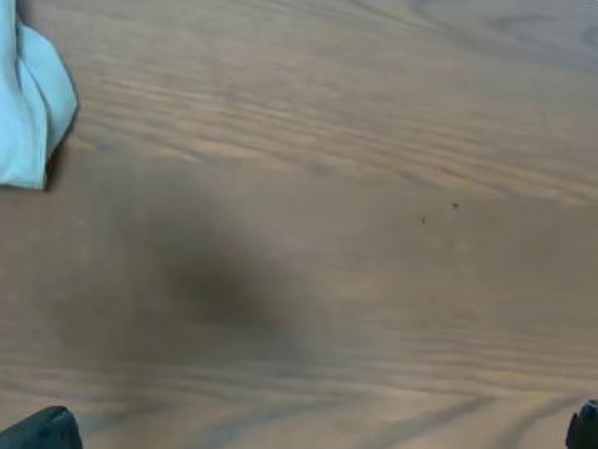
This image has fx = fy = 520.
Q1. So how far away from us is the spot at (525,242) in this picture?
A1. 17.2 in.

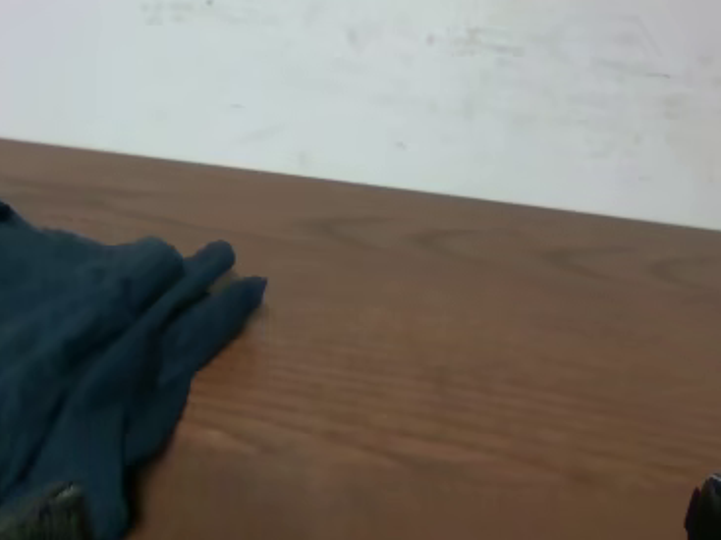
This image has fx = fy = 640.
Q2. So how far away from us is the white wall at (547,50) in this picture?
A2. 20.9 in.

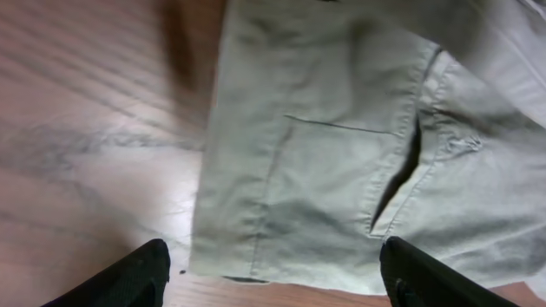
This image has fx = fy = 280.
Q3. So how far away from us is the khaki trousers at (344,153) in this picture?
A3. 6.9 in.

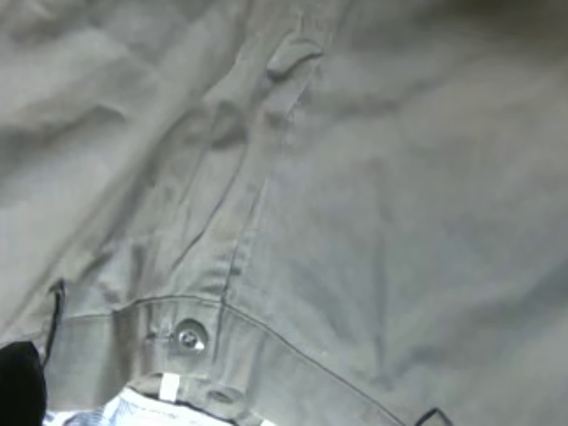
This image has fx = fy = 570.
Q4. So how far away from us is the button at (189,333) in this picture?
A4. 10.5 in.

